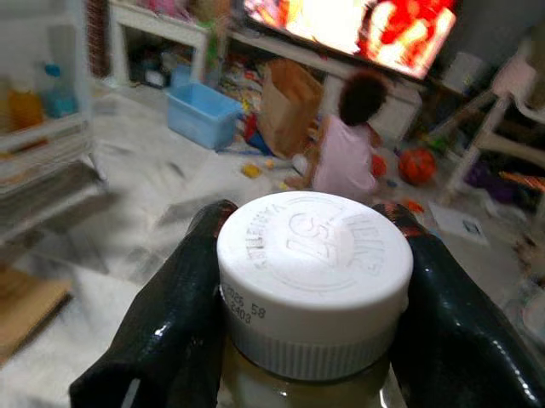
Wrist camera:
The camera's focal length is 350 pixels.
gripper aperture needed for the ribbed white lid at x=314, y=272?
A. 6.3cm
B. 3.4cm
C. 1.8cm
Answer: B
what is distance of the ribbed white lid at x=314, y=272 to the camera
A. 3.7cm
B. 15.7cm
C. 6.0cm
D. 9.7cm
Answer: C
